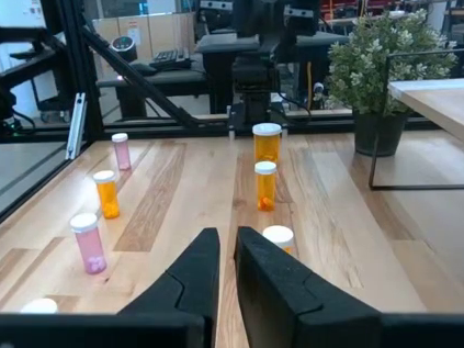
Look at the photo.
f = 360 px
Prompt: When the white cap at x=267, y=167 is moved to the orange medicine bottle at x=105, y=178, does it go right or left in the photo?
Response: left

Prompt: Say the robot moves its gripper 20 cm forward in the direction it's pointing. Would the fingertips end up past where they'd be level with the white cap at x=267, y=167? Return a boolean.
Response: false

